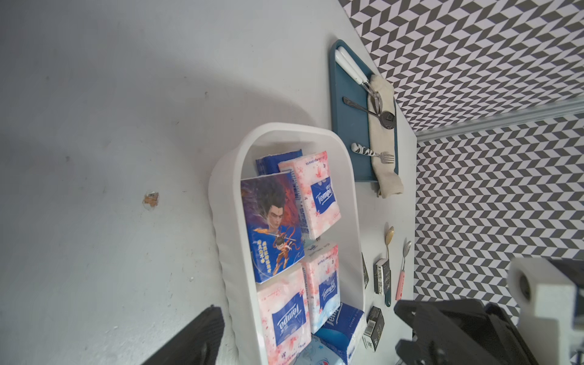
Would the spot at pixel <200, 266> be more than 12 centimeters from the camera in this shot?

yes

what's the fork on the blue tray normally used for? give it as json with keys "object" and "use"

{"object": "fork", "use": "picking up and eating food"}

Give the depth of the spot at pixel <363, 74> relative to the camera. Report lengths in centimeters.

38.1 centimeters

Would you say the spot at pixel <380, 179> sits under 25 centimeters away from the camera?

no

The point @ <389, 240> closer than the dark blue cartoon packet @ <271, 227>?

no

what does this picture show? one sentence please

it shows a robot's or gripper's view of a white container holding pink and blue packets, next to a blue tray with utensils and a cloth on it.

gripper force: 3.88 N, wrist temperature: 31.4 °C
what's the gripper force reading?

3.88 N

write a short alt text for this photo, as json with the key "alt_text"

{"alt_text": "a white bin of small packets on a grey surface, with a blue tray of utensils nearby"}

